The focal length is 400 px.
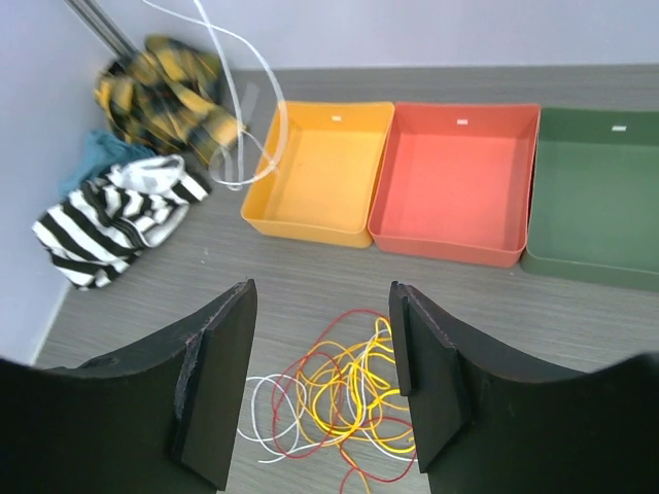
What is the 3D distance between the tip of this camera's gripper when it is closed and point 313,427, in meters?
0.39

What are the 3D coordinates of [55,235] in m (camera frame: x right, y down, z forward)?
(-0.422, -0.017, 0.611)

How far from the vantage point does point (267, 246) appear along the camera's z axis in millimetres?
603

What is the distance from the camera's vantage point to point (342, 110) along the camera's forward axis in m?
0.59

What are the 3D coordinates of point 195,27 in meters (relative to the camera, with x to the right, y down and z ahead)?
(-0.237, -0.382, 0.695)

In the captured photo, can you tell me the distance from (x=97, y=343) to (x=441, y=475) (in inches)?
26.23

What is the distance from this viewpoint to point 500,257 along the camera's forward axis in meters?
0.46

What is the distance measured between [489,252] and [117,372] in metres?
0.45

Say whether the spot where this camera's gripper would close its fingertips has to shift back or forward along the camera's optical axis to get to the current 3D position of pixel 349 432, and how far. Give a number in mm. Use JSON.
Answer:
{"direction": "forward", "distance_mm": 320}

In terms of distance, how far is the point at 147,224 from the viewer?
627 mm

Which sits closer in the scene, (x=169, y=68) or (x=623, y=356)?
(x=623, y=356)

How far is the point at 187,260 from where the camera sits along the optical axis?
2.075 ft

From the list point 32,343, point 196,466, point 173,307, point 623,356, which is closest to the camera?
point 196,466

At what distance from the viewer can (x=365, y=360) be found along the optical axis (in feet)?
1.64

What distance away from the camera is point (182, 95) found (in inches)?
26.88

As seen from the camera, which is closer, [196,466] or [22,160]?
[196,466]

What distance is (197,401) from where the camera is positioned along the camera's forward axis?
0.09 meters

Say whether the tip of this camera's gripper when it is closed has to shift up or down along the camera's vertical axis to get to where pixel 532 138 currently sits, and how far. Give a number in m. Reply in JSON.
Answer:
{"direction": "up", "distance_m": 0.153}

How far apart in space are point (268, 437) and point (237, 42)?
2.091 feet

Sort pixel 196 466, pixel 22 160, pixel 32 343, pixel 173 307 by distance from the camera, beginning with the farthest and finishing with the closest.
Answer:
pixel 32 343 > pixel 22 160 > pixel 173 307 > pixel 196 466

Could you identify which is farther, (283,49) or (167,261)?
(283,49)

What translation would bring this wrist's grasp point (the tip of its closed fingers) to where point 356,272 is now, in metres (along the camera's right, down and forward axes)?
(0.038, 0.017, 0.399)

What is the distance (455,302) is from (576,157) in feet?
0.82

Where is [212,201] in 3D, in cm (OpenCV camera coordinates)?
(-19.5, -7.5, 66.5)

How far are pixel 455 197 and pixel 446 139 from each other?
95 millimetres

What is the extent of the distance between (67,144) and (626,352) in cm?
89.2

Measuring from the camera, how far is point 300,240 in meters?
0.59
